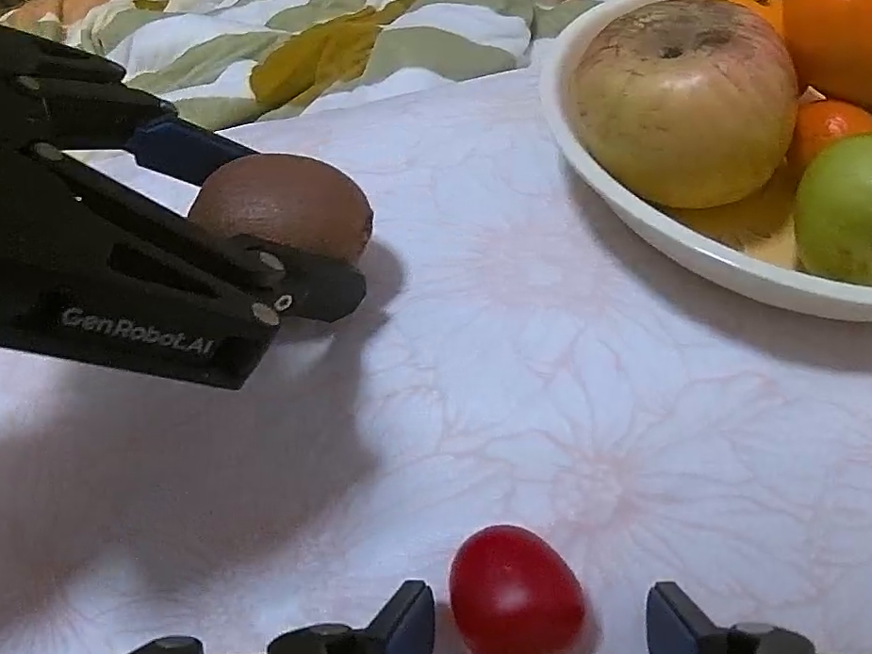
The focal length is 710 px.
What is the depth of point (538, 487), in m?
0.190
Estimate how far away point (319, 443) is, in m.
0.201
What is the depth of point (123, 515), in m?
0.192
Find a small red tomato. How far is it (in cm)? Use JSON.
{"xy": [514, 597], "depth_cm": 15.2}
